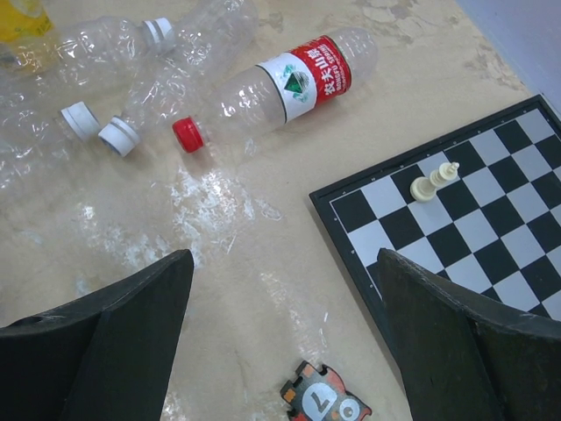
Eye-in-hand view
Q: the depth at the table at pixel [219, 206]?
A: About 34.7 centimetres.
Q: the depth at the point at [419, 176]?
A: About 35.7 centimetres.
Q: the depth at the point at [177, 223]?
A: About 33.7 centimetres.
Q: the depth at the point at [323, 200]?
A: About 33.9 centimetres.
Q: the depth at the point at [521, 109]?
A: About 39.9 centimetres.
